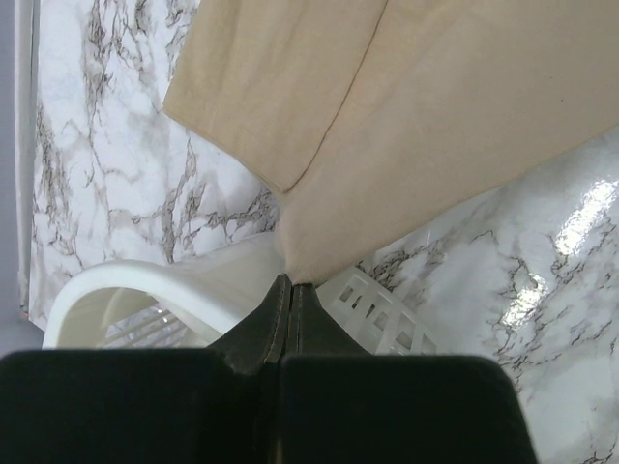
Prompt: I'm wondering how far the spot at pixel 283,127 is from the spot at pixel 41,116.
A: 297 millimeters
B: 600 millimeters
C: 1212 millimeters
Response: A

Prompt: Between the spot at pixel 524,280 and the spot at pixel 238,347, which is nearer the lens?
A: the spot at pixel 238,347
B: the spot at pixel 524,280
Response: A

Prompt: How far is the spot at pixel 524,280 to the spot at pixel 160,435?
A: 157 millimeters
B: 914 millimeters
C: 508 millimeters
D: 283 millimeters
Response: D

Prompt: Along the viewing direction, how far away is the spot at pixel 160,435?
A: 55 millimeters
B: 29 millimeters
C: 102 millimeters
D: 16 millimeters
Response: B

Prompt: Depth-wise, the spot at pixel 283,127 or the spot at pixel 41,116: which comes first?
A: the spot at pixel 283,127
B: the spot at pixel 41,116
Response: A

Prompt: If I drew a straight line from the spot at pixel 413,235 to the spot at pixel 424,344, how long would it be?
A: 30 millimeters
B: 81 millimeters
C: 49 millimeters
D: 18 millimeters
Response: B

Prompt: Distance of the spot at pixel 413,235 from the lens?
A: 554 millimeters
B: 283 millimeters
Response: B

